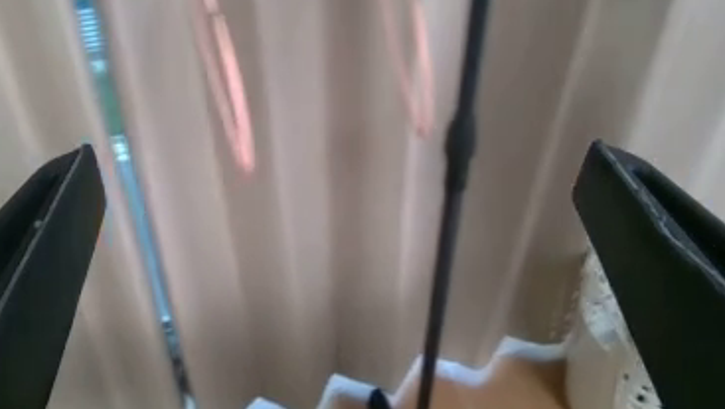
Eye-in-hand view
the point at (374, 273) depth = 115.5 cm
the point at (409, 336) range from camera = 130.1 cm
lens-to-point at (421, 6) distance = 80.1 cm
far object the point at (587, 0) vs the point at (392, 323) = The point at (392, 323)
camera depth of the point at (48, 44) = 67.8 cm
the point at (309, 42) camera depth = 83.0 cm
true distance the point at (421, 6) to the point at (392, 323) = 63.5 cm
